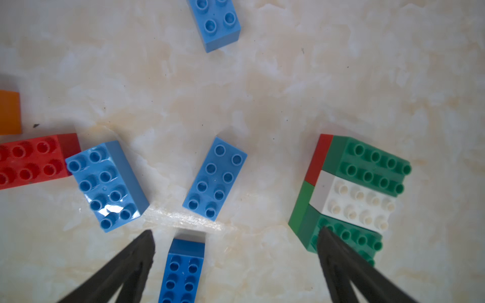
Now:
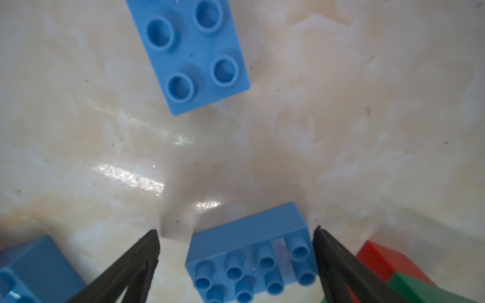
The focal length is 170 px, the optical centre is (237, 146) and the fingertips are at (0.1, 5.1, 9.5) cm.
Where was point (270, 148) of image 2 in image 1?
[254, 73]
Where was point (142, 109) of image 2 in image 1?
[184, 53]
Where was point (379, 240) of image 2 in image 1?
[327, 132]
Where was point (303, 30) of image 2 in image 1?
[263, 11]
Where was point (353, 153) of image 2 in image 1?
[300, 75]
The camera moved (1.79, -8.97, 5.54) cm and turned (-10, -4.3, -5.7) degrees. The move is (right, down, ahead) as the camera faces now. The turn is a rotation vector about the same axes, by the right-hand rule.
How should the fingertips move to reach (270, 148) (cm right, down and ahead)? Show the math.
In image 1: (254, 73)
Lens distortion: small, but non-square pixels can throw off triangulation
Depth by eye ≈ 9.0 cm
Right of the camera = (x - centre x) * depth / focal length = (270 - 237) * 9.0 / 170 = 1.7 cm
Down from the camera = (y - centre y) * depth / focal length = (148 - 146) * 9.0 / 170 = 0.1 cm
Offset = (right, down, depth) - fingertips = (1.7, 0.1, 9.0) - (0.1, 5.1, 9.5) = (1.6, -5.0, -0.5) cm
Is that point where the fingertips would close? no
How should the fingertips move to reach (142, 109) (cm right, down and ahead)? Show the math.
In image 1: (184, 53)
Lens distortion: small, but non-square pixels can throw off triangulation
Depth by eye ≈ 8.2 cm
Right of the camera = (x - centre x) * depth / focal length = (142 - 237) * 8.2 / 170 = -4.6 cm
Down from the camera = (y - centre y) * depth / focal length = (109 - 146) * 8.2 / 170 = -1.8 cm
Offset = (right, down, depth) - fingertips = (-4.6, -1.8, 8.2) - (0.1, 5.1, 9.5) = (-4.7, -6.9, -1.3) cm
Is that point where the fingertips would close? no
